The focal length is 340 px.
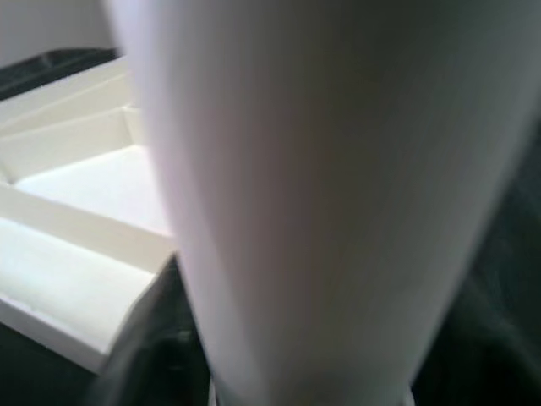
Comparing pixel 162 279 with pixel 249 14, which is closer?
pixel 249 14

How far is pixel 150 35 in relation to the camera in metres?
0.050

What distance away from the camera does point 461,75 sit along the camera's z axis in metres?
0.043

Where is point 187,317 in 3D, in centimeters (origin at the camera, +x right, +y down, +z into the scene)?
(-1.5, 2.2, 6.3)

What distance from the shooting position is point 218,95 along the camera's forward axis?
0.049 m

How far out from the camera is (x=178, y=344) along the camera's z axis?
2.36 inches

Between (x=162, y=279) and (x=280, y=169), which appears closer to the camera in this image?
(x=280, y=169)

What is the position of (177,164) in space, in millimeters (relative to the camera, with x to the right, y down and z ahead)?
(-16, -6, 60)

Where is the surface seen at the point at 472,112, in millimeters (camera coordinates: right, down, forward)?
(27, -11, 46)

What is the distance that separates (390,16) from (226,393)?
0.223 feet

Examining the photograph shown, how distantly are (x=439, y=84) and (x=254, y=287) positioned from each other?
42mm

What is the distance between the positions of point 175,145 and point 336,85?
0.029 metres

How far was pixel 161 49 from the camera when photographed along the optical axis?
50 millimetres

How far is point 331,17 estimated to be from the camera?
40mm

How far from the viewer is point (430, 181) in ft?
0.161

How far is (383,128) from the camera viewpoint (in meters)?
0.045

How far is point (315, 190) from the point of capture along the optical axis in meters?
0.050

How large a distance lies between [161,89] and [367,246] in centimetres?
4.0

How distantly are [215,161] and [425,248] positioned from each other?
0.036m

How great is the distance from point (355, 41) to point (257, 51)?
0.040 ft
